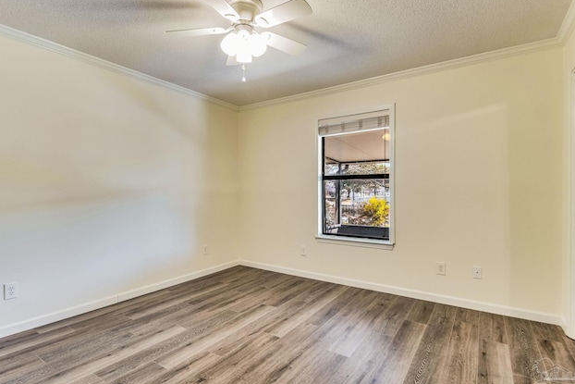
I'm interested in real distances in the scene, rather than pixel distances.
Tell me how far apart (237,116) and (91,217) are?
2.44 m

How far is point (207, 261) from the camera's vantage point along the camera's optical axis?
407cm

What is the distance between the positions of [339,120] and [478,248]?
1.99 m

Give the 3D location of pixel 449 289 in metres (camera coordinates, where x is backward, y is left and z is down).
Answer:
(-2.97, -1.59, 0.95)

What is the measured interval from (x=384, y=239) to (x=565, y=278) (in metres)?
1.56

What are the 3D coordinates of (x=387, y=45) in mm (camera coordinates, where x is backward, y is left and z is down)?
(-2638, -874, -1273)

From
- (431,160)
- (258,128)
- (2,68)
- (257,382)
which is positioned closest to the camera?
(257,382)

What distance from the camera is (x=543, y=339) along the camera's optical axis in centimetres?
227

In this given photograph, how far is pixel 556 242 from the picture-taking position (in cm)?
251

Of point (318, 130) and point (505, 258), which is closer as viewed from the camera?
point (505, 258)

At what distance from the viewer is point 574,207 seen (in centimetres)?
220

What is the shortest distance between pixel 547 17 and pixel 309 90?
2.27 metres

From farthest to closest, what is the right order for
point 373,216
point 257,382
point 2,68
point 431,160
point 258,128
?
point 258,128
point 373,216
point 431,160
point 2,68
point 257,382

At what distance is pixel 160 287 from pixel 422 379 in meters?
2.80

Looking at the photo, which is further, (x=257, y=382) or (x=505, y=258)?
(x=505, y=258)

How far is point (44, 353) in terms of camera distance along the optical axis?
6.95 ft

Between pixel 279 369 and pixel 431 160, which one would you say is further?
pixel 431 160

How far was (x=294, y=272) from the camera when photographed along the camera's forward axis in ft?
13.2

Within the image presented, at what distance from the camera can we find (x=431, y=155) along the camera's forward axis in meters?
3.07

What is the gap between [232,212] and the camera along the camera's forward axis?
14.7 feet

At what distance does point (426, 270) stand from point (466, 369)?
1266 mm

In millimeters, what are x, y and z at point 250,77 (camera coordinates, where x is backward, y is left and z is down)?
(-3343, 413, -1264)

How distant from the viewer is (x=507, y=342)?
2.23 metres
